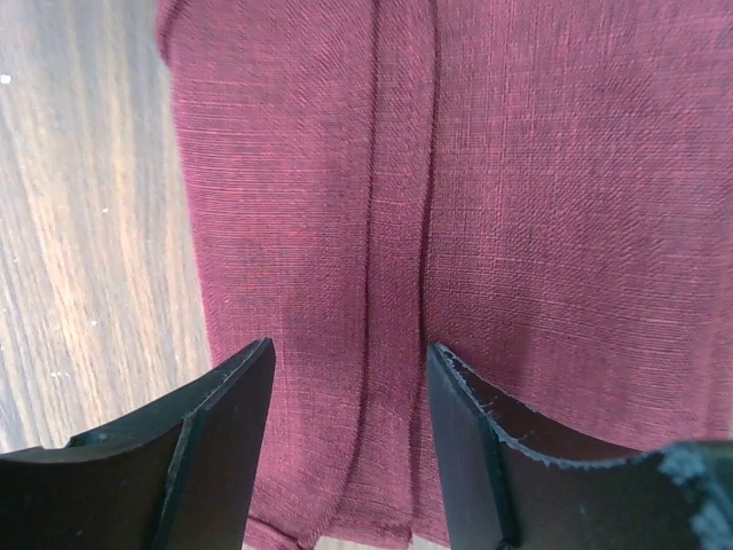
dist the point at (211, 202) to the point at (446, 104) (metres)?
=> approx 0.087 m
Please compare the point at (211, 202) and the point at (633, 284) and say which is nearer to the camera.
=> The point at (633, 284) is in front.
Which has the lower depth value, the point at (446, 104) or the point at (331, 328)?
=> Closer: the point at (446, 104)
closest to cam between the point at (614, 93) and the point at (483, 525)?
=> That's the point at (483, 525).
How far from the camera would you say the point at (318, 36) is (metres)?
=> Its depth is about 0.134 m.
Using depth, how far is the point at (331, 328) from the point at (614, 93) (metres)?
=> 0.109 m
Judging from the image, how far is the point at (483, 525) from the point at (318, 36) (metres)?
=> About 0.134 m apart.
